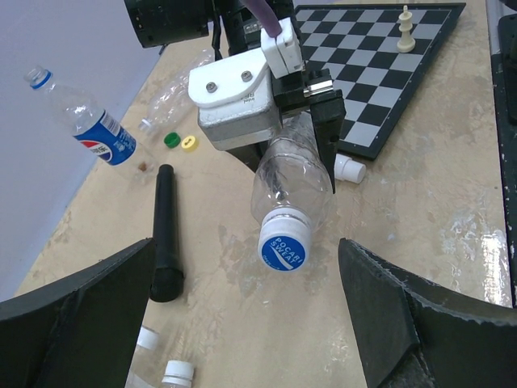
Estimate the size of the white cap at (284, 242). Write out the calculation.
Real size ≈ 3.6 cm
Edge pixels: (280, 270), (290, 208)
Size in the image = sqrt((290 - 280)^2 + (270 - 208)^2) = 63 px
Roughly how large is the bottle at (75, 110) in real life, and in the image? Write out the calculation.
Real size ≈ 22.6 cm
Edge pixels: (34, 69), (146, 179)
Size in the image = sqrt((146 - 34)^2 + (179 - 69)^2) = 157 px
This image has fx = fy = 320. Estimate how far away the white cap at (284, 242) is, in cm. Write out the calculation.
Distance from the camera = focal length * real size / size in the image = 320 * 3.6 / 63 = 18.3 cm
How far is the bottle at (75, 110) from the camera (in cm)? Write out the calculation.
Distance from the camera = focal length * real size / size in the image = 320 * 22.6 / 157 = 46.1 cm
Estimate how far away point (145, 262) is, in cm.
13.4
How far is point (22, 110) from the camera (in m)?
0.563
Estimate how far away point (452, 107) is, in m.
0.416
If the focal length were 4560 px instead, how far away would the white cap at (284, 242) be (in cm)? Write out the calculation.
Distance from the camera = focal length * real size / size in the image = 4560 * 3.6 / 63 = 260.6 cm
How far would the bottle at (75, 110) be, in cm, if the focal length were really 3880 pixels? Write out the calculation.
Distance from the camera = focal length * real size / size in the image = 3880 * 22.6 / 157 = 558.5 cm
